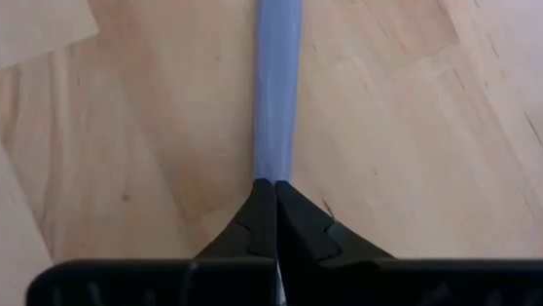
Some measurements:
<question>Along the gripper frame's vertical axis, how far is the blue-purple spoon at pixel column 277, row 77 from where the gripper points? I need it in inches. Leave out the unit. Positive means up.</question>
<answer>1.4</answer>
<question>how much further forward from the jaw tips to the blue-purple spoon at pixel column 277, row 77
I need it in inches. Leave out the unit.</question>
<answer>0.6</answer>
